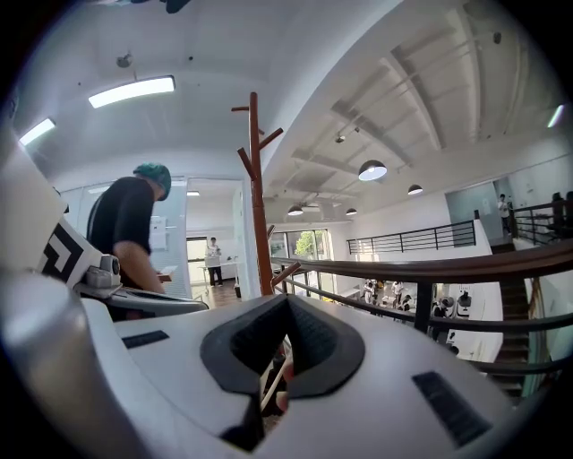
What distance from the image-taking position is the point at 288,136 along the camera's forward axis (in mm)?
1176

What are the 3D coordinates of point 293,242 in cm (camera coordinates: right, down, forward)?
(22.3, 69.8, 634.4)

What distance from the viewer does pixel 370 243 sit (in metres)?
5.963

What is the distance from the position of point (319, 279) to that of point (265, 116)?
6747mm

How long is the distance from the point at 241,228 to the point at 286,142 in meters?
1.564

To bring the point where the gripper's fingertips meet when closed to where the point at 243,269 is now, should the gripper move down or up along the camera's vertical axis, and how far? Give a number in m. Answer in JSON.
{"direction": "down", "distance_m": 0.683}

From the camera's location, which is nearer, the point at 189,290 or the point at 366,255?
the point at 189,290

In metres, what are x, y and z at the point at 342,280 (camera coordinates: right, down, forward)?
(2.825, 2.744, 6.542)

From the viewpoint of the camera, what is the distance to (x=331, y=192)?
5496 mm

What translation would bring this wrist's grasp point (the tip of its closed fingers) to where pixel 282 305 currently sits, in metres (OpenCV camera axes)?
(0.002, 0.008, -0.008)

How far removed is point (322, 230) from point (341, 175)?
10.568ft

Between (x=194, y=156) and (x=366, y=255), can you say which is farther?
(x=366, y=255)

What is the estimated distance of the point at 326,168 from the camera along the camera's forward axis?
4.148m

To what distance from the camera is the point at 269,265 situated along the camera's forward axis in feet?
1.101

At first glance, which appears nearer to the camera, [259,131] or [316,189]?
[259,131]

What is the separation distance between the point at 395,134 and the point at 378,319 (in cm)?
491.5

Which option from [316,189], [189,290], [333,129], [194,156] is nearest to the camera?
[189,290]

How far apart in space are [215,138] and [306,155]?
92.59 inches

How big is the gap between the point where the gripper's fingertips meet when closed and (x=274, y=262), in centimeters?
174.2

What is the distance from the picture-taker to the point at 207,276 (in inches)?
158.19

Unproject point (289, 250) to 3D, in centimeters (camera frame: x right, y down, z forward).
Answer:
(5.3, 106.3, 622.4)

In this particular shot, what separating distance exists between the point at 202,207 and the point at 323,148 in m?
4.120

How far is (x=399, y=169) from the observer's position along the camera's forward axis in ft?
13.300

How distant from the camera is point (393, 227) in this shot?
16.062 ft

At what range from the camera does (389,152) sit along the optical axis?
345.3 centimetres

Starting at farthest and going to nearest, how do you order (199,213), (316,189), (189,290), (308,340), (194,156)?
(316,189) > (199,213) > (194,156) > (189,290) > (308,340)

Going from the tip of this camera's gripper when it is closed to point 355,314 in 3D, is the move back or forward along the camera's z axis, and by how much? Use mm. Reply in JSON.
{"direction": "back", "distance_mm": 33}
